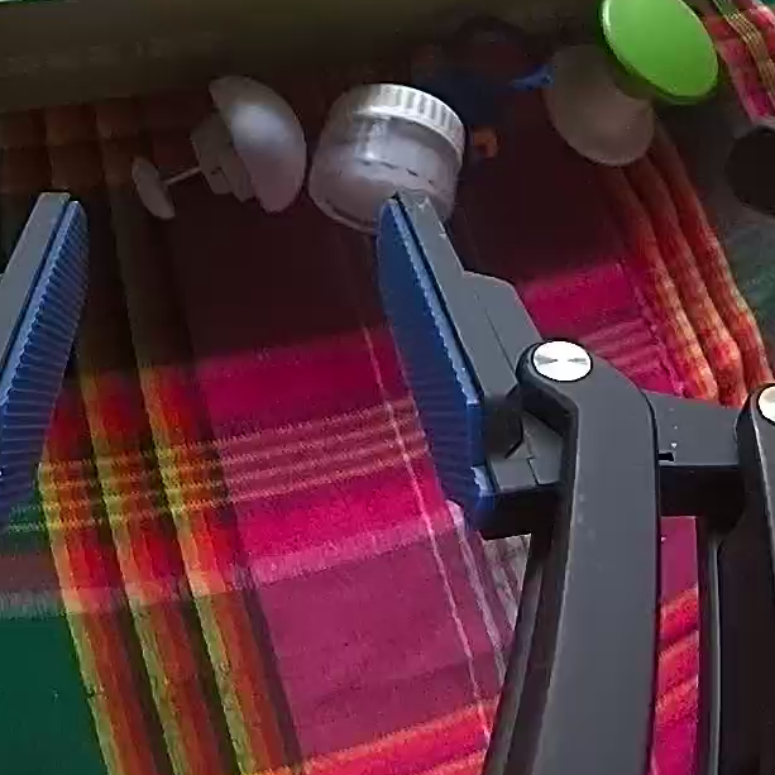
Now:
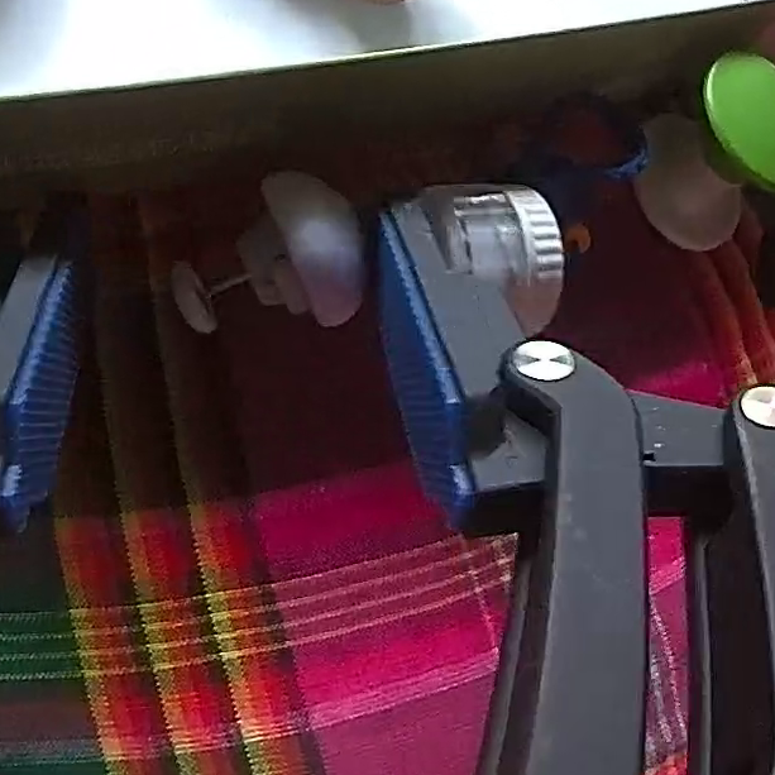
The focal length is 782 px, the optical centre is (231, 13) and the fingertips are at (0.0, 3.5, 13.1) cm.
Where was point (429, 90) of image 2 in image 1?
[352, 12]
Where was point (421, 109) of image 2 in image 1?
[346, 28]
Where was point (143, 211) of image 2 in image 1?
[101, 118]
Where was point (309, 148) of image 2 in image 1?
[244, 59]
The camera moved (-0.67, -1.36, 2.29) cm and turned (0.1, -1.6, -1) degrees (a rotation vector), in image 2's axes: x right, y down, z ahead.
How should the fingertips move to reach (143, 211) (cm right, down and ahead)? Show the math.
Match in image 1: (101, 118)
Lens distortion: small
With the camera's turn undone = (101, 118) rotated by (-0.1, 1.6, 1) degrees = (122, 117)
Disparity in y = 117 - 211 = -94 px
Pixels from centre = 117 - 13 = 104 px
Depth = (focal length * move down - pixels from centre * move ahead) / disparity = (782 * (-1.36) - 104 * 2.29) / (-94) = (-1063.52 - 238.16) / (-94) = -1301.68 / (-94) = 13.8 cm
Right of the camera = (x - centre x) * depth / focal length = (143 - 231) * 13.8 / 782 = -1.6 cm
Down from the camera = (y - centre y) * depth / focal length = (211 - 13) * 13.8 / 782 = 3.5 cm
From the fingertips = (right, down, depth) - fingertips = (-1.6, 3.5, 13.8) - (0.0, 3.5, 13.1) = (-1.6, 0.0, 0.7) cm
Between the fingers? maybe
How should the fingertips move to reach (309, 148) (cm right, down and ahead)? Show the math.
Match in image 1: (244, 59)
Lens distortion: small
With the camera's turn undone = (244, 59) rotated by (-0.1, 1.6, 1) degrees = (265, 61)
Disparity in y = 61 - 148 = -87 px
Pixels from centre = 61 - 13 = 48 px
Depth = (focal length * move down - pixels from centre * move ahead) / disparity = (782 * (-1.36) - 48 * 2.29) / (-87) = (-1063.52 - 109.92) / (-87) = -1173.44 / (-87) = 13.5 cm
Right of the camera = (x - centre x) * depth / focal length = (309 - 231) * 13.5 / 782 = 1.3 cm
Down from the camera = (y - centre y) * depth / focal length = (148 - 13) * 13.5 / 782 = 2.3 cm
From the fingertips = (right, down, depth) - fingertips = (1.3, 2.3, 13.5) - (0.0, 3.5, 13.1) = (1.3, -1.2, 0.4) cm
Between the fingers? maybe
